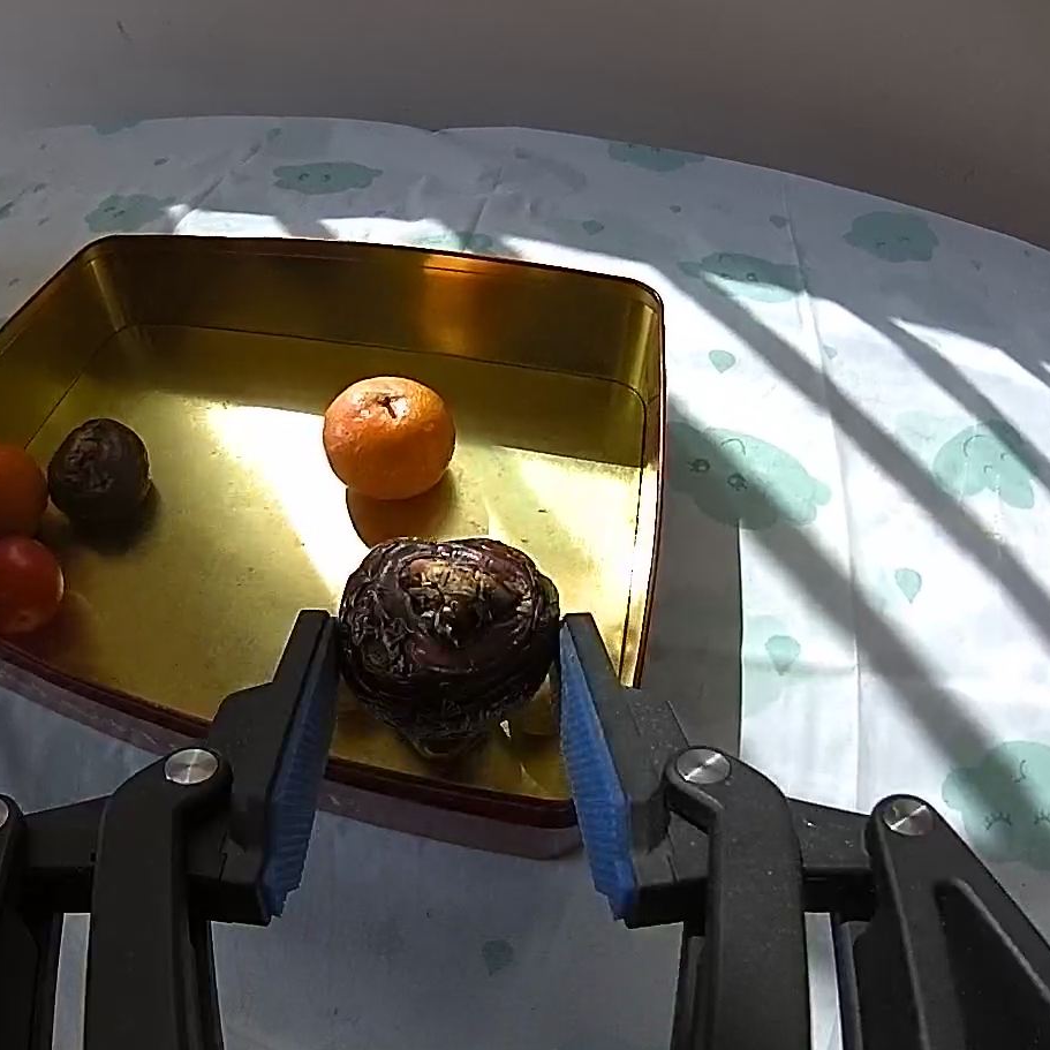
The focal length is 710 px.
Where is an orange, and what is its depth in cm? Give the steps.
Pixel: (387, 430)
Opposite edges: (323, 438), (454, 438)
Size in pixels = 454 - 323 = 131 px
Actual size: about 4.1 cm
Depth = focal length * actual size / size in pixels = 710 * 4.1 / 131 = 22.2 cm
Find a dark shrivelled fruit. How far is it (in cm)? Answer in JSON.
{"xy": [445, 627], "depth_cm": 10.5}
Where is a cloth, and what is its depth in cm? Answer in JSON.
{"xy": [1002, 550], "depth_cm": 20.3}
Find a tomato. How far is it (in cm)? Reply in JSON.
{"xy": [22, 581], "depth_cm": 18.7}
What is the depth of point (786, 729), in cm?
17.2
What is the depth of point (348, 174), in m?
0.401
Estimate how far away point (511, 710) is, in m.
0.111
